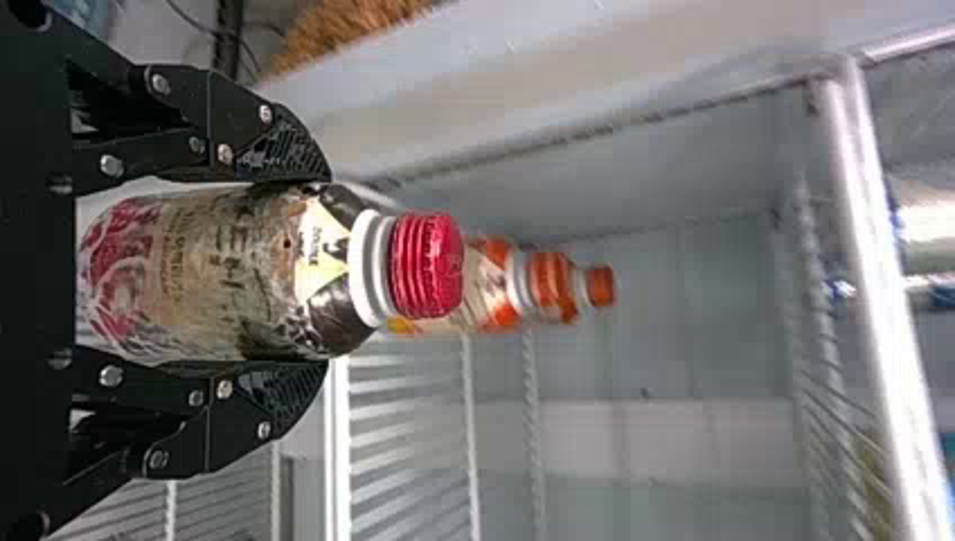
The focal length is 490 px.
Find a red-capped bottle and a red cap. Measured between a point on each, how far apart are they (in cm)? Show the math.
Red-capped bottle: at (264, 271), depth ≈ 13.4 cm
Red cap: at (426, 264), depth ≈ 13.2 cm
Difference in the image plane ≈ 4.5 cm
Depth difference = 13.4 - 13.2 = 0.2 cm
Straight-line distance = √(difference in the image plane² + depth difference²) = √(4.5² + 0.2²) = 4.5 cm
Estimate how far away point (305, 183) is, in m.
0.152
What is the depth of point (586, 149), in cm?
31.9
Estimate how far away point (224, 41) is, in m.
1.170
